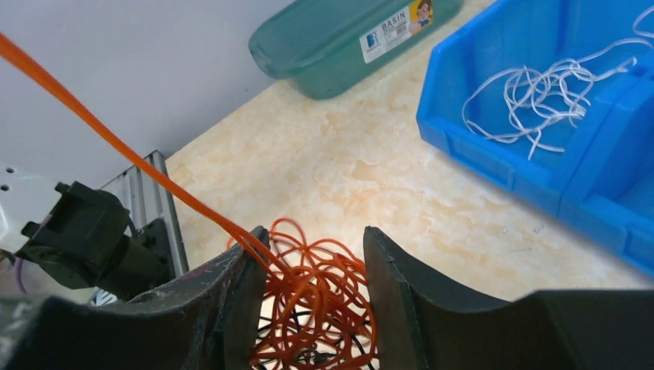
What's the forward offset of the blue plastic three-compartment bin at (x=589, y=184) from the fingertips along the tool axis, in mm? Roughly is fine. Format: JSON

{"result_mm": 60}

can u tell if the blue plastic three-compartment bin at (x=589, y=184) is left or right of gripper
Format: JSON

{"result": "right"}

